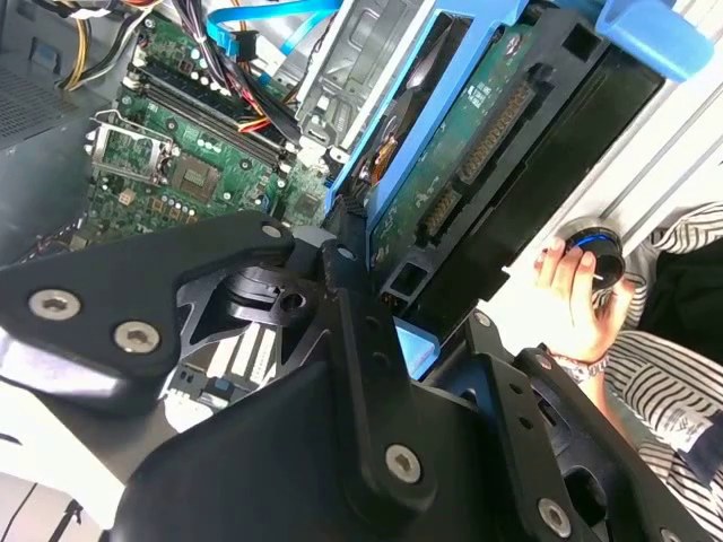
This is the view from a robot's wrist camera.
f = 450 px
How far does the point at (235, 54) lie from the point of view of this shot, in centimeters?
22.6 cm
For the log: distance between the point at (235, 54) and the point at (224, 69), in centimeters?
12.8 cm
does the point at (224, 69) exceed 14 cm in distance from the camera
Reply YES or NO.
YES
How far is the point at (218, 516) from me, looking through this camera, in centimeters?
5.2 cm
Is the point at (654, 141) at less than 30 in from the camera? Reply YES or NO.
YES
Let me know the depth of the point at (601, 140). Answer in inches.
3.8 in
